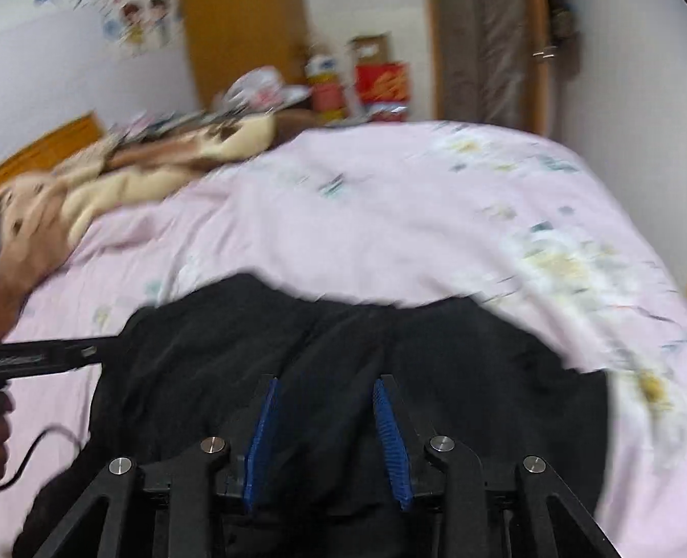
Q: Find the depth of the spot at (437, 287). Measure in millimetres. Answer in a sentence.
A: The range from the camera to the spot at (437, 287) is 359 millimetres.
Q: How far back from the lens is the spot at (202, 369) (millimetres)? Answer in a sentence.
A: Relative to the camera, the spot at (202, 369) sits at a depth of 217 millimetres.
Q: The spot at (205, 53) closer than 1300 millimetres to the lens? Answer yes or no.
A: no
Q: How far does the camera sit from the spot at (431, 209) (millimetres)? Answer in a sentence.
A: The camera sees the spot at (431, 209) at a depth of 490 millimetres.
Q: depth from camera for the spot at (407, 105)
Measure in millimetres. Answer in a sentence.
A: The spot at (407, 105) sits 2133 millimetres from the camera.
